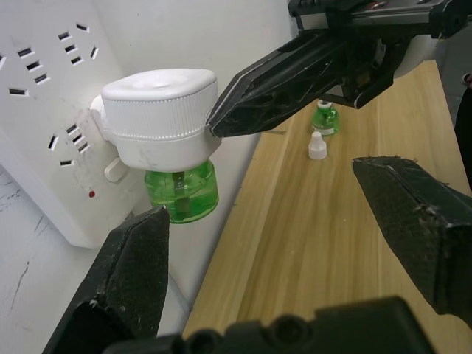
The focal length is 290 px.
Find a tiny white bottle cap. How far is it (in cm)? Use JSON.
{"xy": [317, 147], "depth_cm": 37.2}
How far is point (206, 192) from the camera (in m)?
0.158
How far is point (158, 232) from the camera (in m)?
0.097
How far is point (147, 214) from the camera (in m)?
0.099
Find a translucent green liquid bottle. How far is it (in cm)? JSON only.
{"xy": [181, 193], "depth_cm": 15.2}
